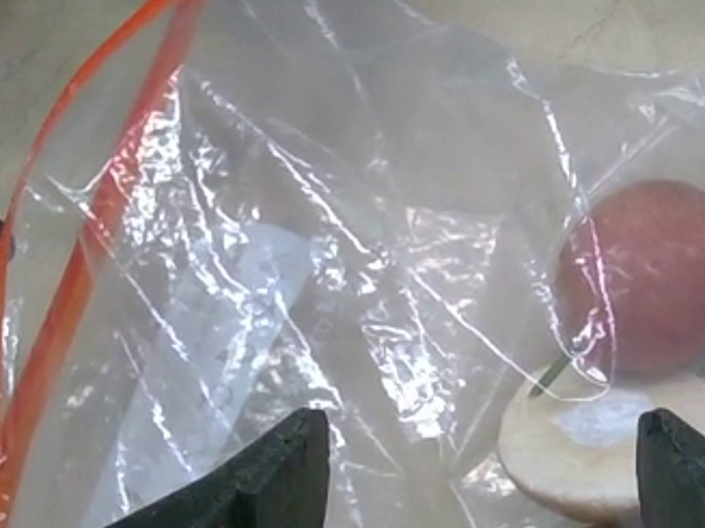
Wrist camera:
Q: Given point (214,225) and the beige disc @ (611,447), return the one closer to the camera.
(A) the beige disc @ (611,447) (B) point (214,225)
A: (A) the beige disc @ (611,447)
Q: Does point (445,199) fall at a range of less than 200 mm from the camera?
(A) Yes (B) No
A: (B) No
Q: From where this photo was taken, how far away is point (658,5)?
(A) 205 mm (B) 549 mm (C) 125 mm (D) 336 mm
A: (D) 336 mm
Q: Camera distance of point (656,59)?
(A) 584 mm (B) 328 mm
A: (B) 328 mm
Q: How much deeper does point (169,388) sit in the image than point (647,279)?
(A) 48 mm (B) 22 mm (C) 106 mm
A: (C) 106 mm
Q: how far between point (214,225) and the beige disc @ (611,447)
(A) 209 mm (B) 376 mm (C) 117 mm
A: (A) 209 mm
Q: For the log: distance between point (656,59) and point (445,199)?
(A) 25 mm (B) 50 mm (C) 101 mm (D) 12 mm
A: (C) 101 mm
